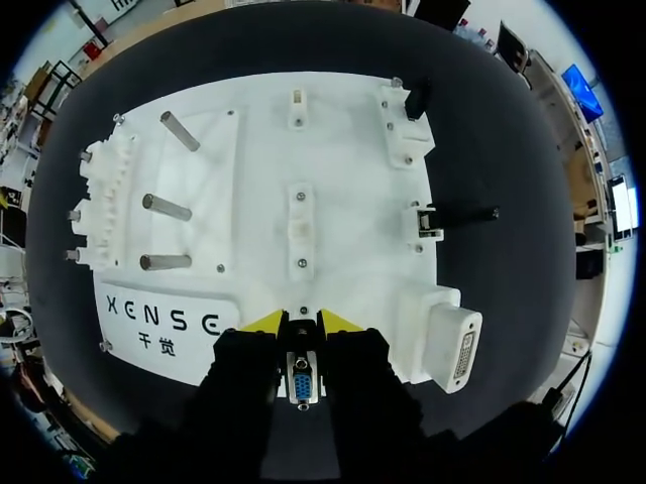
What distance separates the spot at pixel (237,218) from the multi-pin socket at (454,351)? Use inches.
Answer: 6in
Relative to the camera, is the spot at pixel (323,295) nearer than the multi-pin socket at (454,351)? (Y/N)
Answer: N
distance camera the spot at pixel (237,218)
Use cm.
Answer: 13cm
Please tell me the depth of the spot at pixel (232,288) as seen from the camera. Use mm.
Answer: 125mm
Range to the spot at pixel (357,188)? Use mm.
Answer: 133mm
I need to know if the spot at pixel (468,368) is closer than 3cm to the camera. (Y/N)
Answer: N
